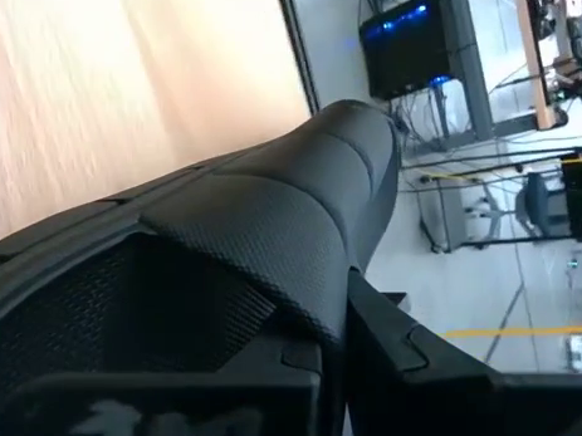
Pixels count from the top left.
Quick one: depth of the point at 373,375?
Somewhere near 6.8 cm.
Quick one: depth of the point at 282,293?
Somewhere near 6.9 cm.
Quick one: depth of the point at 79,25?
Somewhere near 14.8 cm.
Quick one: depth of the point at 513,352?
Somewhere near 379.4 cm.
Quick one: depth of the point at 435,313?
Somewhere near 282.9 cm.
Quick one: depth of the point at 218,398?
Somewhere near 3.5 cm.
